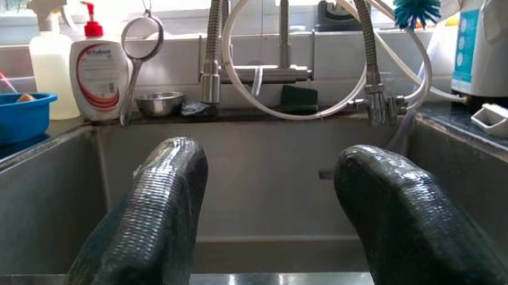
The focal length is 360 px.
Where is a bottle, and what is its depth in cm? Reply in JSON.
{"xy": [49, 47], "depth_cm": 60.1}
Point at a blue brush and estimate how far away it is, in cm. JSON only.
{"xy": [418, 4], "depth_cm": 45.3}
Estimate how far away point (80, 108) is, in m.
0.600
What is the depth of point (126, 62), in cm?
60.4
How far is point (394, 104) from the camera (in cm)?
46.6
